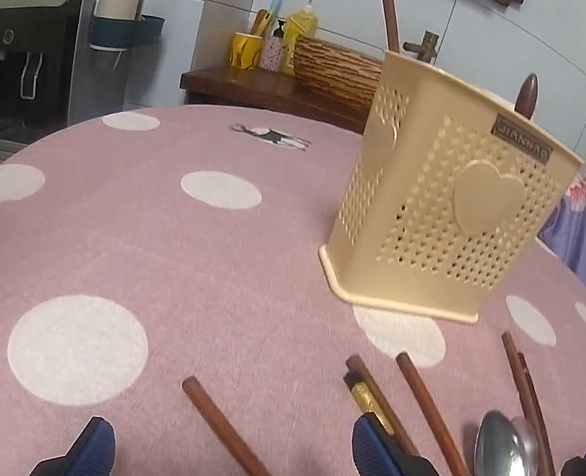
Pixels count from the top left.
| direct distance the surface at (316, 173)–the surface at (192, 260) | 0.236 m. |
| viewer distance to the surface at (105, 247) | 0.227 m. |
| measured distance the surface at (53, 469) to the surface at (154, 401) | 0.086 m. |
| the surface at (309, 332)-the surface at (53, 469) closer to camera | The surface at (53, 469). |
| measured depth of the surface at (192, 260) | 0.242 m. |
